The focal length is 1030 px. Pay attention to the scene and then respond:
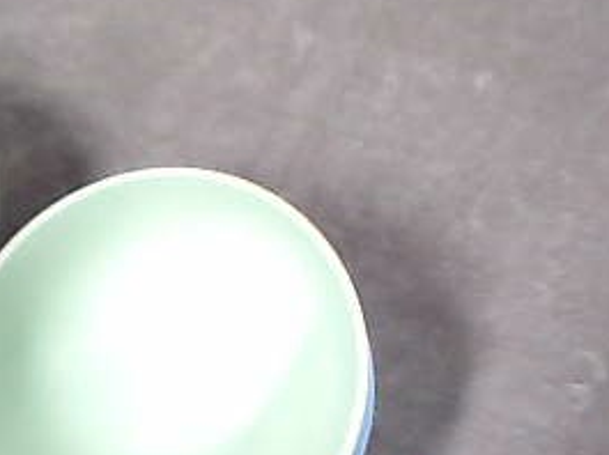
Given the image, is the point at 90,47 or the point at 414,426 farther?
the point at 90,47

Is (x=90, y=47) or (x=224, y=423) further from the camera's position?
(x=90, y=47)

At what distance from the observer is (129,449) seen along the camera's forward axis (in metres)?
0.360

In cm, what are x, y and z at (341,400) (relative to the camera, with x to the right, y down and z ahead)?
(1.2, 5.5, 32.7)

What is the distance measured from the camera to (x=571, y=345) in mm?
368

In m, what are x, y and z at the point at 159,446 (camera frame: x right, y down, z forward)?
(-0.051, 0.078, 0.362)

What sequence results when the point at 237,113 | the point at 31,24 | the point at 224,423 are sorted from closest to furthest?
the point at 224,423, the point at 237,113, the point at 31,24

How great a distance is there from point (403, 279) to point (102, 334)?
11.3 cm

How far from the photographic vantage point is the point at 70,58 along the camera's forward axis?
45.9 cm

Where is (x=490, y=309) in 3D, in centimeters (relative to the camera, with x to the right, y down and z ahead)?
(6.6, 3.0, 37.9)

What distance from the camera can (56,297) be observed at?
358 millimetres

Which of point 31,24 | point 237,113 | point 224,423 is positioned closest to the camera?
point 224,423

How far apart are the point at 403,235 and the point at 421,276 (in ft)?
0.061

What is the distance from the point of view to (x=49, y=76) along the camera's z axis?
0.456 meters

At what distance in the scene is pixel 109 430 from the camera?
0.362 metres

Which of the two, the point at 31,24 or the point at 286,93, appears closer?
the point at 286,93

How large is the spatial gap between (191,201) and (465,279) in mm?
107

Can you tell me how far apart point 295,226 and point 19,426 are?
4.55 inches

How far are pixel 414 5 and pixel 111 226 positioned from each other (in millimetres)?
169

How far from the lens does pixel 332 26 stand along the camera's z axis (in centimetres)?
44.6

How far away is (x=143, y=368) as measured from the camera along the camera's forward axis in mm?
373

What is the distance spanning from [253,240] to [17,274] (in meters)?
0.082

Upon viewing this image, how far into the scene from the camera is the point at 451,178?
1.328ft
